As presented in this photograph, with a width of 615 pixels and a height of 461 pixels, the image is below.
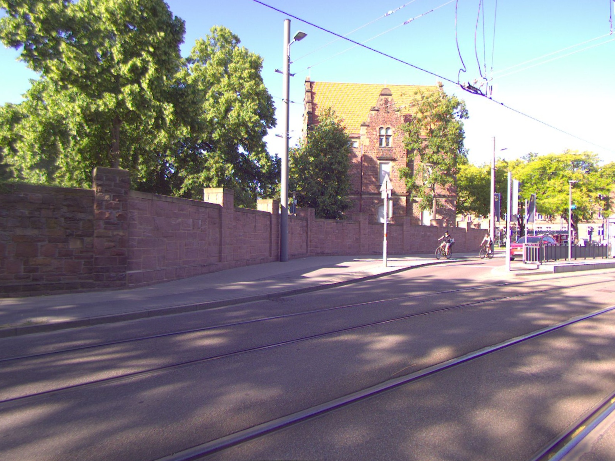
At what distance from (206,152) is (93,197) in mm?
23794

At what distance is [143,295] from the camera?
782 cm

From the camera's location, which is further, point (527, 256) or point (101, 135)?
point (527, 256)

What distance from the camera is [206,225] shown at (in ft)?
39.9

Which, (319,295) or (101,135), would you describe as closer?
(319,295)

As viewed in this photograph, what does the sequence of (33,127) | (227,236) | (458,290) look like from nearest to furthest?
(458,290) < (227,236) < (33,127)

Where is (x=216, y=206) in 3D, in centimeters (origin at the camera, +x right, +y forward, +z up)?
(-309, 1269, 79)

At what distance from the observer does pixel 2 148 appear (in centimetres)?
1622

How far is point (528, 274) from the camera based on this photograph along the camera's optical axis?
15155 mm

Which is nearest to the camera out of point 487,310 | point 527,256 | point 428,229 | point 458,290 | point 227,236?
point 487,310

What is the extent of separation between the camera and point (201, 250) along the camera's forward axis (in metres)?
11.9

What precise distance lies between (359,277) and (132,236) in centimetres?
742

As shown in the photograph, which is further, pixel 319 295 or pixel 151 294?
pixel 319 295

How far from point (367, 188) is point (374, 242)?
1894cm

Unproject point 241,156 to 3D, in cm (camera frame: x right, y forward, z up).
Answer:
(-589, 3376, 639)

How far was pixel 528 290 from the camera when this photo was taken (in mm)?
11004

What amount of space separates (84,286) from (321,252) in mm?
14880

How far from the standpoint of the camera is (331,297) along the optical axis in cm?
911

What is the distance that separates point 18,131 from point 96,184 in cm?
1044

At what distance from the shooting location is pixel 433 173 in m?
38.0

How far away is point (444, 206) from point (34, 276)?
144 feet

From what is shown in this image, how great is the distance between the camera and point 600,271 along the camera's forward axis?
57.0 ft

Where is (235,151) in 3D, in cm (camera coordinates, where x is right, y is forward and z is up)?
(-632, 3275, 664)
